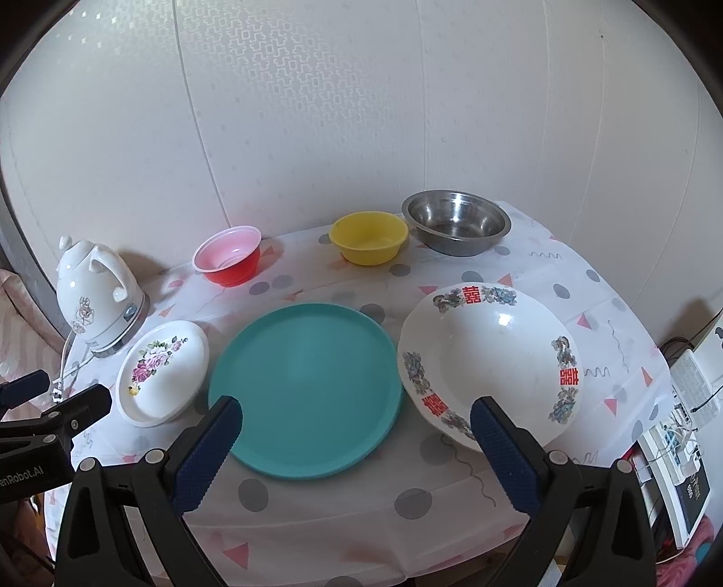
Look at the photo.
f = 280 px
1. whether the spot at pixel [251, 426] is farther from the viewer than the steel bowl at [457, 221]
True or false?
false
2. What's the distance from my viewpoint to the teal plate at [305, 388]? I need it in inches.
10.7 in
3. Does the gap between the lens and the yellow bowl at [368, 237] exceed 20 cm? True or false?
true
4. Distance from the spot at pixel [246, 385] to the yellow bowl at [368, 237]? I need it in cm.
29.9 cm
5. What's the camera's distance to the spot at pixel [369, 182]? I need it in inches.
19.2 in
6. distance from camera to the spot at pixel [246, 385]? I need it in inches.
10.8 in
